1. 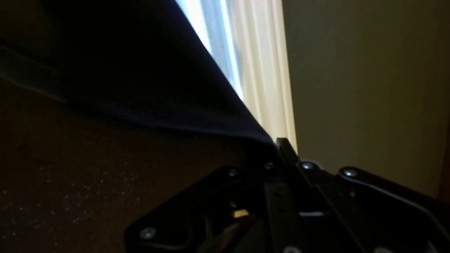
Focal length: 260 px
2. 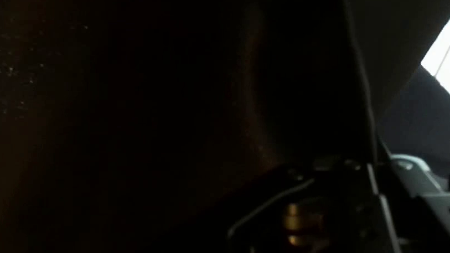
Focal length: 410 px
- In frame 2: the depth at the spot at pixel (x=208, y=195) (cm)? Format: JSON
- {"answer_cm": 16.5}
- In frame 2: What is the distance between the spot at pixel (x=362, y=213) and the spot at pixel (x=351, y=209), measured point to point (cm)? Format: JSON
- {"answer_cm": 0.3}
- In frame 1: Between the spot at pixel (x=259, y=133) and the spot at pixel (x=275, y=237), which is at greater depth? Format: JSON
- {"answer": "spot at pixel (x=259, y=133)"}
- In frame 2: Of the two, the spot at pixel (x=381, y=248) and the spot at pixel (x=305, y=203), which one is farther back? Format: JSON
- {"answer": "spot at pixel (x=305, y=203)"}
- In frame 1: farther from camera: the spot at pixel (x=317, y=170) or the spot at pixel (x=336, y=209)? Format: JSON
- {"answer": "spot at pixel (x=317, y=170)"}
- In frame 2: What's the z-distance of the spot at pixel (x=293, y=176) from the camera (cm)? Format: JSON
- {"answer_cm": 11.9}
